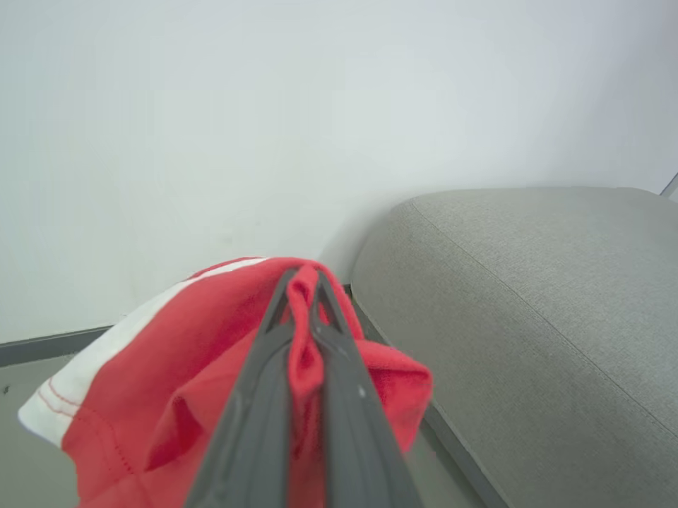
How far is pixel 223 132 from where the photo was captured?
426 mm

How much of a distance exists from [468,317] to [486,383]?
86 millimetres

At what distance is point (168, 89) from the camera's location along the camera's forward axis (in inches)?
14.16

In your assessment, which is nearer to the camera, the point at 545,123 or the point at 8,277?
the point at 8,277

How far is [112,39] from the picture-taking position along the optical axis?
0.304m

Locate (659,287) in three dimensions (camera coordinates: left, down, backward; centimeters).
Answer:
(-44.8, 4.7, -51.4)

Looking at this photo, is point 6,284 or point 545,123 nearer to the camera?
point 6,284

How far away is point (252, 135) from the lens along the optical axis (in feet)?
1.474

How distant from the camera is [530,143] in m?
0.782

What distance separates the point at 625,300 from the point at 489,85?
388mm

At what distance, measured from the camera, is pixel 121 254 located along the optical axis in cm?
46.2

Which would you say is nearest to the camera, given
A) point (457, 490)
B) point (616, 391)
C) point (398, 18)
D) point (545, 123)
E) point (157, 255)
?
point (616, 391)

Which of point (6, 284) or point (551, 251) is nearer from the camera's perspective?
point (6, 284)

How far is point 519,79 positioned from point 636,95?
18.72 inches

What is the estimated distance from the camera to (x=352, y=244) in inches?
28.19

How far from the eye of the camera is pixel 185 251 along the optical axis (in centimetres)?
51.7

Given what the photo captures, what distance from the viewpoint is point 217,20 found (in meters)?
0.341

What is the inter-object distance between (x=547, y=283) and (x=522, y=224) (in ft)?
0.438

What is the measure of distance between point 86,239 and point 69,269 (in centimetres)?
5.7

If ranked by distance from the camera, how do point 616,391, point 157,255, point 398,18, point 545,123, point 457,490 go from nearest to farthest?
point 616,391, point 398,18, point 157,255, point 457,490, point 545,123

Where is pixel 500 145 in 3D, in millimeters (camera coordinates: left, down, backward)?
(-329, -223, -734)

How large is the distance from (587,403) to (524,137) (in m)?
0.561

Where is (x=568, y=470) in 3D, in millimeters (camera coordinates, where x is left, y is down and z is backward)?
(-251, 239, -399)
